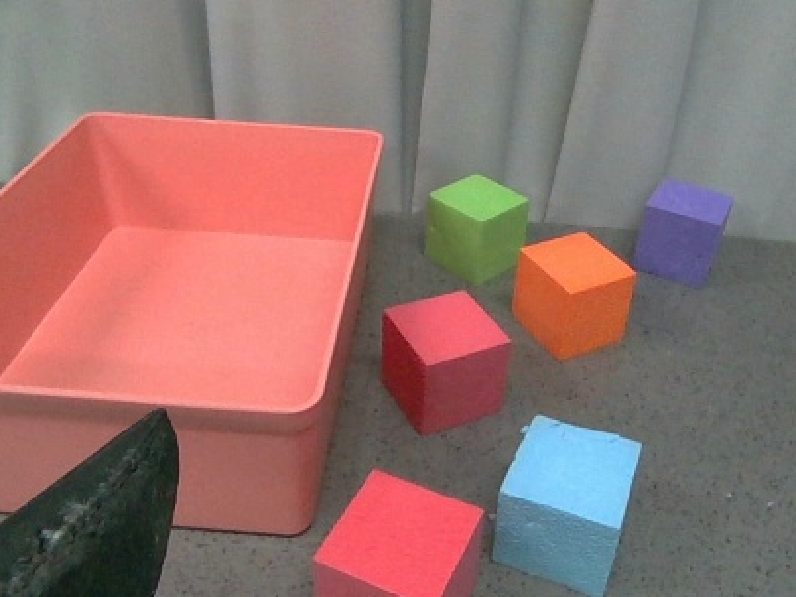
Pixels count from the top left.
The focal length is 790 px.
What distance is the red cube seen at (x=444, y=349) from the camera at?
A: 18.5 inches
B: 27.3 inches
A: 18.5 inches
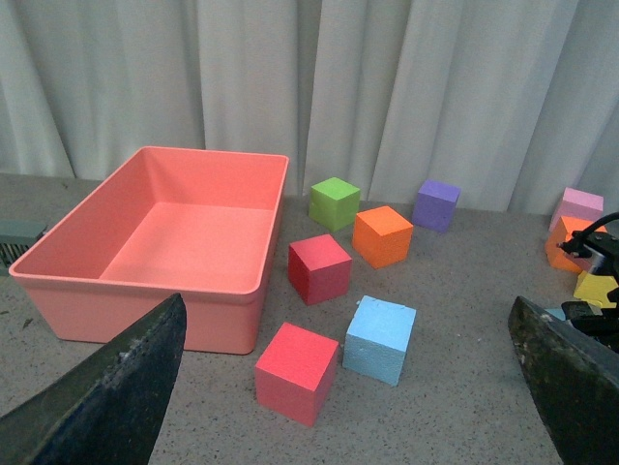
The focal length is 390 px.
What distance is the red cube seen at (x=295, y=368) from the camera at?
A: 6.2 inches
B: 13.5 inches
B: 13.5 inches
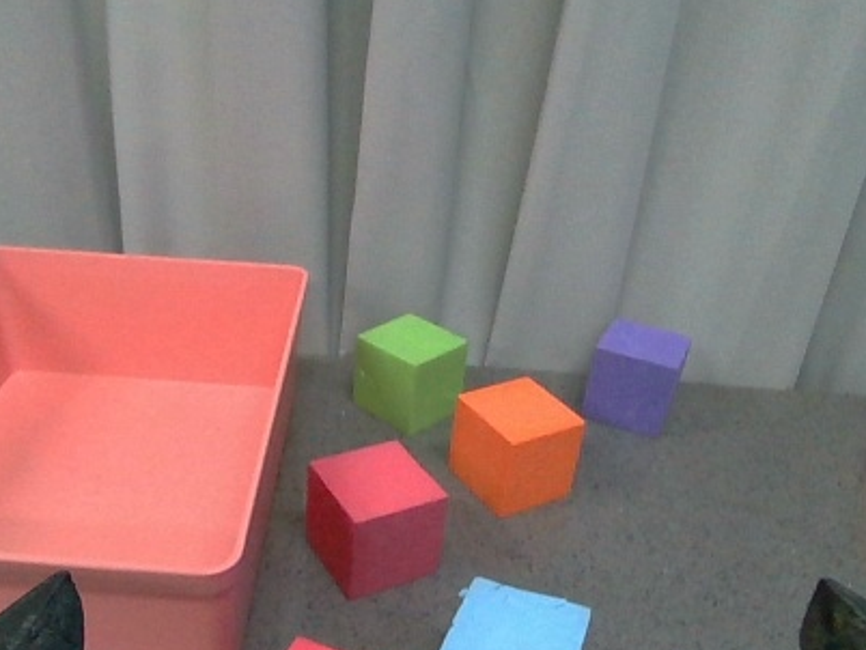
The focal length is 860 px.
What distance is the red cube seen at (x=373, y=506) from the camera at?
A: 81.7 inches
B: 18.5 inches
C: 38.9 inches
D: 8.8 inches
B: 18.5 inches
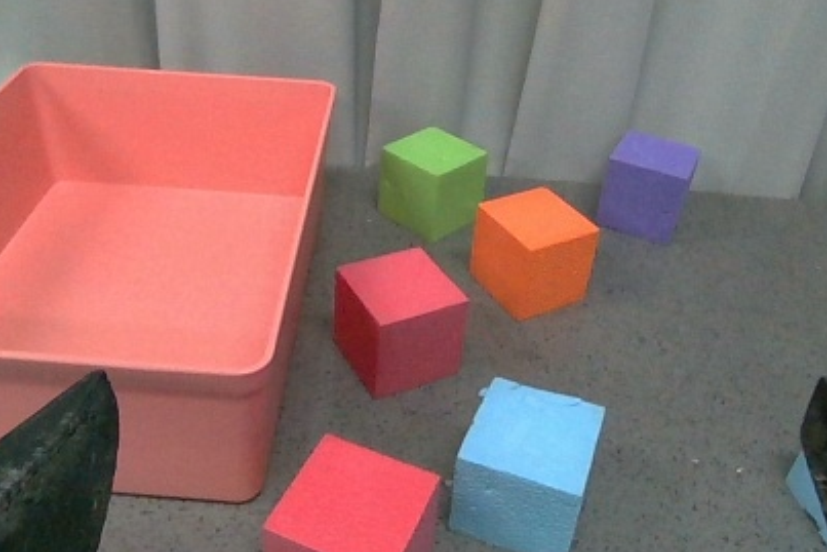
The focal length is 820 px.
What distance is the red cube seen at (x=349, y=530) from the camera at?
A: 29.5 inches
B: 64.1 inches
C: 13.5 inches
C: 13.5 inches
